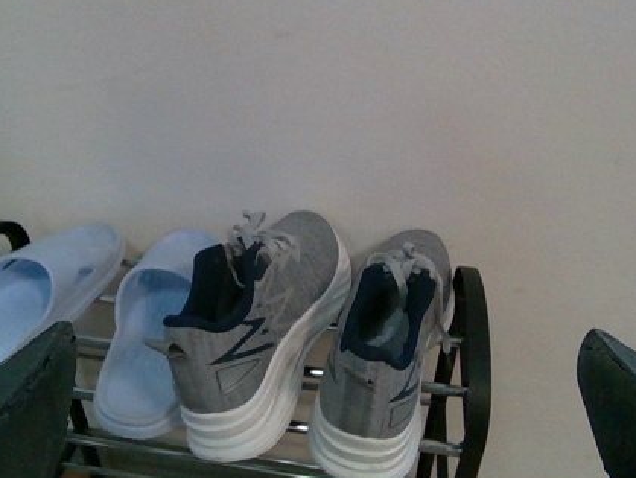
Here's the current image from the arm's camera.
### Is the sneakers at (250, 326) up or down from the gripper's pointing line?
Down

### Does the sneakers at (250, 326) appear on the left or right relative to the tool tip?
Left

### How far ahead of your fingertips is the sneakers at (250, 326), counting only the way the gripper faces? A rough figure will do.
11 inches

